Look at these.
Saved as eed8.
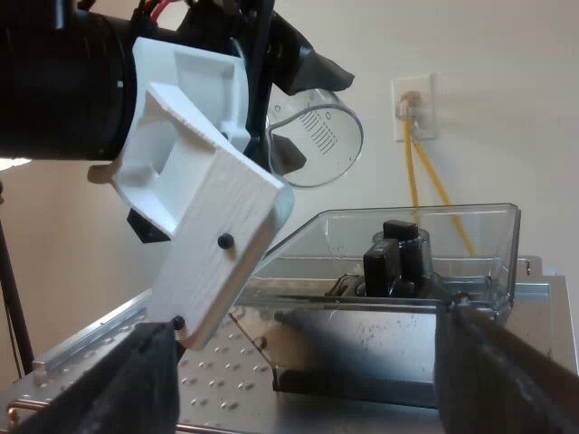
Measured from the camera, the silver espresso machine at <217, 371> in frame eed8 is 31.6 centimetres away.
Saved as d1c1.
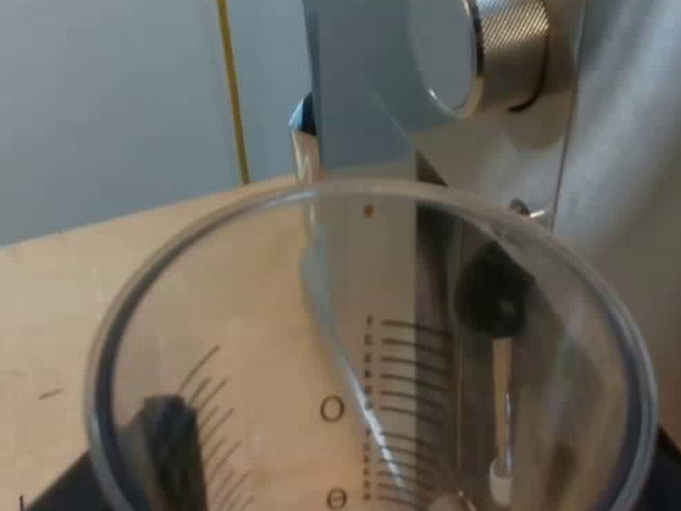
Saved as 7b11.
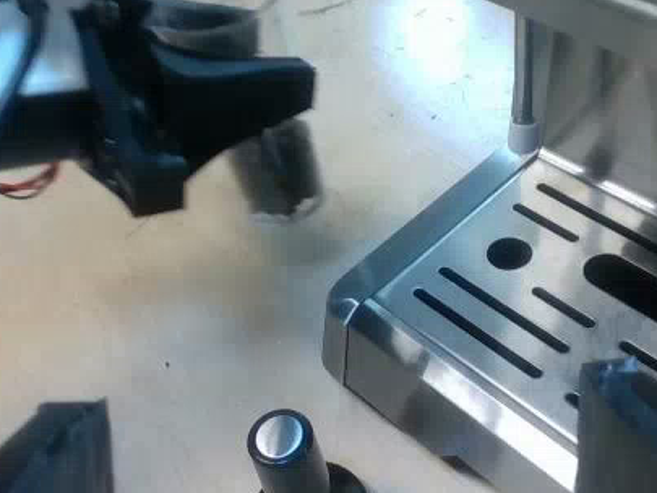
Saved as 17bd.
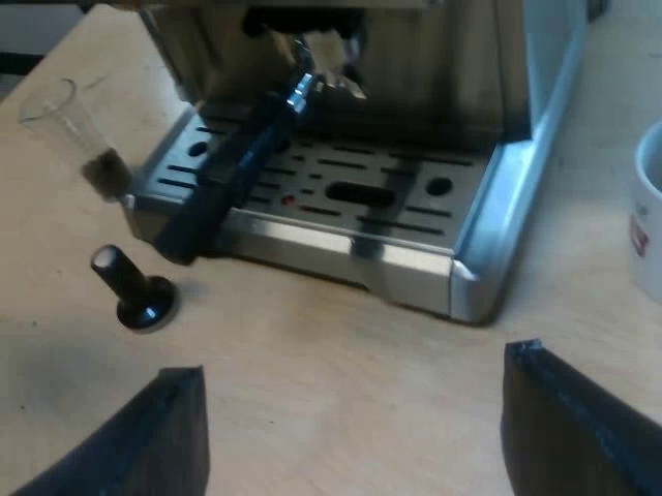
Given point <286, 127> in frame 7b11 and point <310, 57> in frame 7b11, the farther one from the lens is point <310, 57> in frame 7b11.
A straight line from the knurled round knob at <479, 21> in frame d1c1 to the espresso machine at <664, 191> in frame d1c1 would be 4.9 centimetres long.
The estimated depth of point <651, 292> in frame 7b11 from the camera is 39.4 centimetres.
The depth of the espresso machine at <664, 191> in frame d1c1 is 14.3 centimetres.
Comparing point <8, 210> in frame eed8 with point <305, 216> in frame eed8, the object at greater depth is point <8, 210> in frame eed8.
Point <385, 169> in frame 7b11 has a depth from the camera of 54.8 centimetres.
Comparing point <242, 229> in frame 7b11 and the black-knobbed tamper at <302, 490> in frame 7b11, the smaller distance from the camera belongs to the black-knobbed tamper at <302, 490> in frame 7b11.
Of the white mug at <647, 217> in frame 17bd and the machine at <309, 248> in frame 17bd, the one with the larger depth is the machine.
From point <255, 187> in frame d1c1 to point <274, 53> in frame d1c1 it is 49.9 centimetres.
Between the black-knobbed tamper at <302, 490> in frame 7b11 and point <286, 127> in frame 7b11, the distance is 15.3 centimetres.
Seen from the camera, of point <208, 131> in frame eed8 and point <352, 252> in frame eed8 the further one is point <352, 252> in frame eed8.
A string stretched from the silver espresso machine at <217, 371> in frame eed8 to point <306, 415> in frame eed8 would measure 7.4 centimetres.
